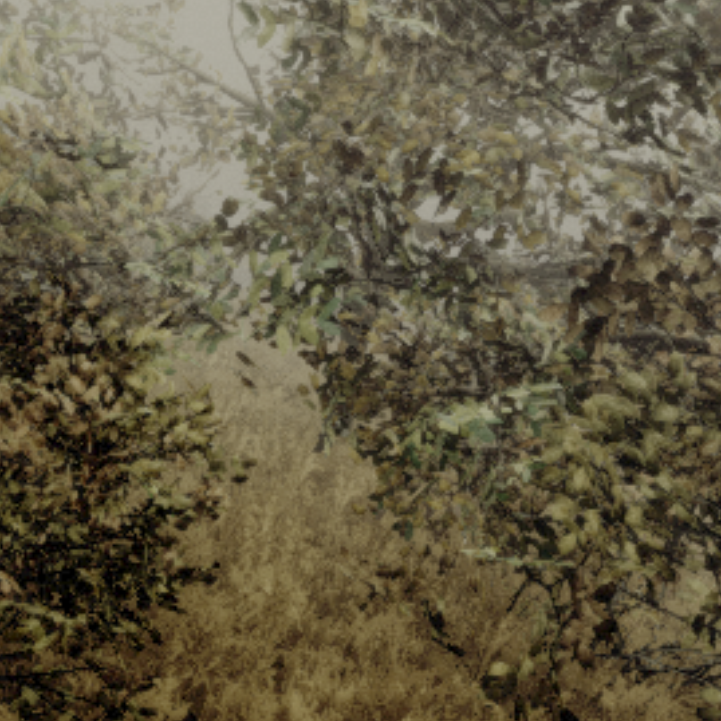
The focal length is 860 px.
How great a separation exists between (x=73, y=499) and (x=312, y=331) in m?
1.99

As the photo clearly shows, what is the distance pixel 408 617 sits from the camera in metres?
5.95

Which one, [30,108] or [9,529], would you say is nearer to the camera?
[9,529]

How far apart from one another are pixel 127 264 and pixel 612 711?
4.28 m

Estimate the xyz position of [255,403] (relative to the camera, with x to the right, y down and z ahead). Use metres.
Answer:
(-1.35, 0.52, 10.89)

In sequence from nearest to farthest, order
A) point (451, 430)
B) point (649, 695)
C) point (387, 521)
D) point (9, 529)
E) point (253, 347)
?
1. point (9, 529)
2. point (451, 430)
3. point (649, 695)
4. point (387, 521)
5. point (253, 347)

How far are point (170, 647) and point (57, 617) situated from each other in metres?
1.51

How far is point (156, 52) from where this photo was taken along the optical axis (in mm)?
10485

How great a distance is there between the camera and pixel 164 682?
4.52 meters

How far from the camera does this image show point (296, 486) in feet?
25.6

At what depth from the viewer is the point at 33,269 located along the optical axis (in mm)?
6067

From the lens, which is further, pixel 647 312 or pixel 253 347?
pixel 253 347

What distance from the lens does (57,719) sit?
3.99m

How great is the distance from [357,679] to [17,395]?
3.08 metres

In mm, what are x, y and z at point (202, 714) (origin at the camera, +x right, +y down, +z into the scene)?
(-887, 1945, 4804)

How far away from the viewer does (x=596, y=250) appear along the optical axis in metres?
5.54

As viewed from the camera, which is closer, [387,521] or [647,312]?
[647,312]

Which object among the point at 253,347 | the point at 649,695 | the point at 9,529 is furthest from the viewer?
the point at 253,347

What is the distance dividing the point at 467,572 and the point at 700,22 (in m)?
4.41

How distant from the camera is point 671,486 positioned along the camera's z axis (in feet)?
15.4

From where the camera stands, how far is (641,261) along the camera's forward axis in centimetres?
491

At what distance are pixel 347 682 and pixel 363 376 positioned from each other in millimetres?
1981

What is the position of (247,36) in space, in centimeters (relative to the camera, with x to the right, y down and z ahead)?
(-62, -179, 459)
